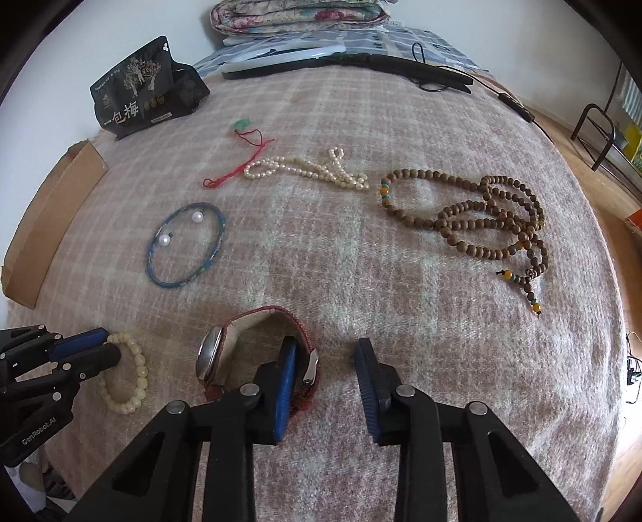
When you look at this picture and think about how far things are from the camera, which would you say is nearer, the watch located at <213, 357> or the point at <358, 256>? It's the watch located at <213, 357>.
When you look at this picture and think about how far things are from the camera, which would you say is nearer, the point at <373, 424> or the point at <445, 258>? It's the point at <373, 424>.
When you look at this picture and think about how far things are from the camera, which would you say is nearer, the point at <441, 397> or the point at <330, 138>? It's the point at <441, 397>.
